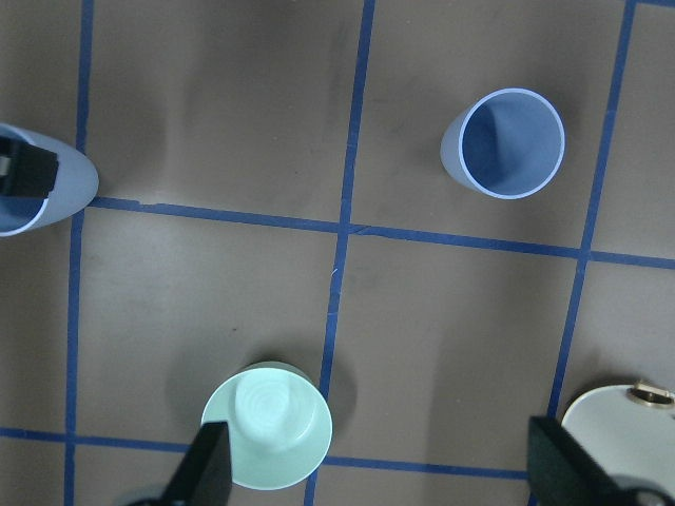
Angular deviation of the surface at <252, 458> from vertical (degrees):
19 deg
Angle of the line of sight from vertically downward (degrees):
10 deg
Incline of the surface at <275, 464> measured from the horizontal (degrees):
72 deg
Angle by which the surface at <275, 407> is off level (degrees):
1 deg
